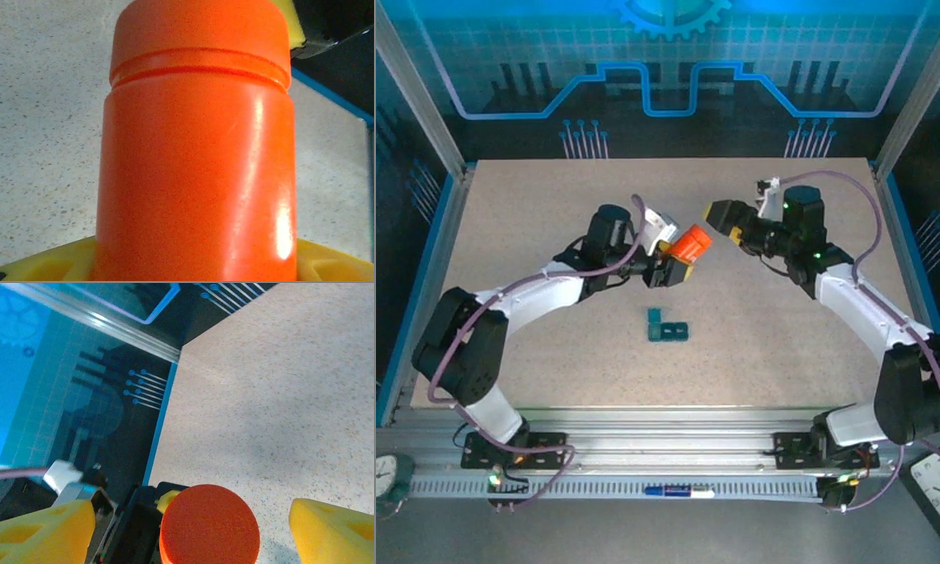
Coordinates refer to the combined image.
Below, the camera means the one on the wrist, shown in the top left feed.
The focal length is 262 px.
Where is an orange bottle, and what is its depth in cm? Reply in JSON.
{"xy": [198, 166], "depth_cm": 5.2}
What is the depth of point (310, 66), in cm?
58.6
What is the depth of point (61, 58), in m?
0.363
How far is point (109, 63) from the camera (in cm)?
38.8
